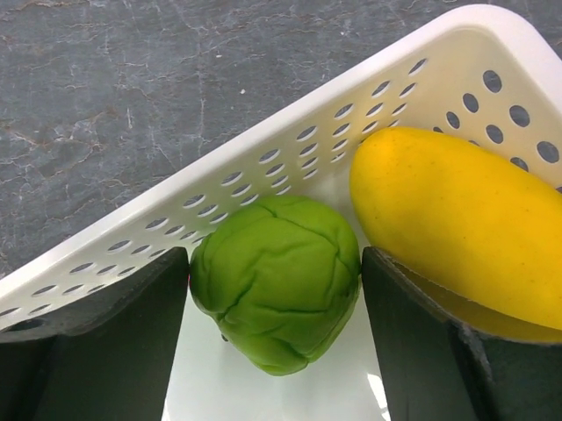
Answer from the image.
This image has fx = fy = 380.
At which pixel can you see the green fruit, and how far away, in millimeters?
(277,276), 125 mm
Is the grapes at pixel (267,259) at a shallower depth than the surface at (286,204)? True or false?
The camera can't see the grapes from here.
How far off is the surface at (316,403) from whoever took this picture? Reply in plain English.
Close to 178 mm.
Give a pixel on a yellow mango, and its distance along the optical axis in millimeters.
(488,228), 114 mm
